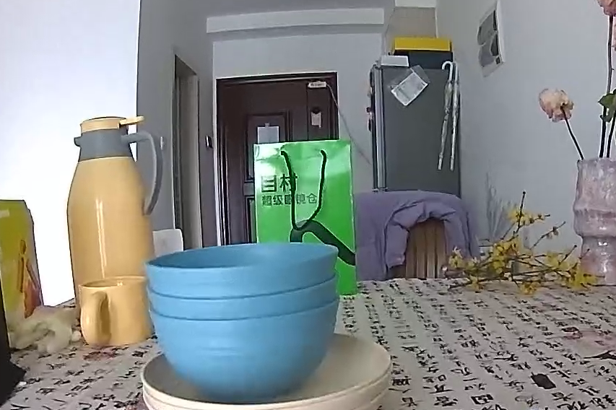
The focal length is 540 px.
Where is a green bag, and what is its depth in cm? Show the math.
Location: (302, 179)
Opposite edges: (254, 221), (353, 216)
Apparent size = sqrt((353 - 254)^2 + (221 - 216)^2) = 99 px
Actual size: about 17.3 cm
Depth = focal length * actual size / apparent size = 540 * 17.3 / 99 = 94.4 cm
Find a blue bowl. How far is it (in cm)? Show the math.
Location: (297, 267)
Opposite edges: (148, 279), (335, 262)
Apparent size = sqrt((335 - 148)^2 + (279 - 262)^2) = 188 px
Actual size: about 13.4 cm
Depth = focal length * actual size / apparent size = 540 * 13.4 / 188 = 38.5 cm
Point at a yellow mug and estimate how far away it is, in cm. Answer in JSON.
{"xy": [113, 306], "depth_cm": 62.2}
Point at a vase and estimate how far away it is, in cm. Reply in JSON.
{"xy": [606, 205], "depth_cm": 92.4}
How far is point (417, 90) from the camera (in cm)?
341.2
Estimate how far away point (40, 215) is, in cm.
290.4
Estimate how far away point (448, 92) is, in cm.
340.4
